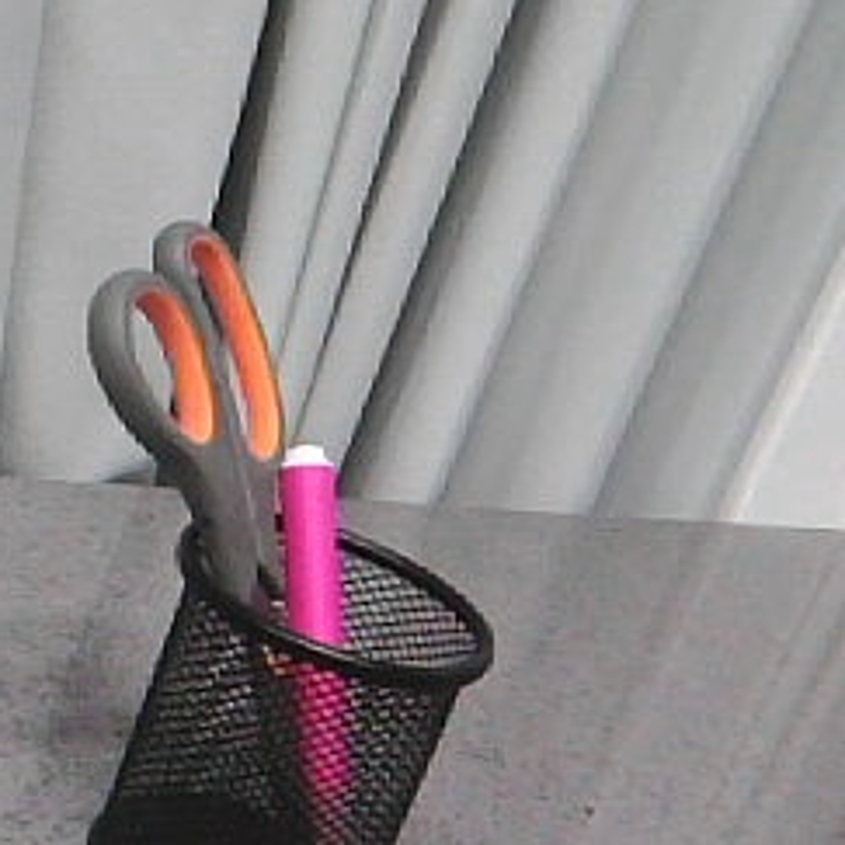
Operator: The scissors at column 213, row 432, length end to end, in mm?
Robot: 86 mm
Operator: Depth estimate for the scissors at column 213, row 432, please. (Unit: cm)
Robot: 42.9 cm
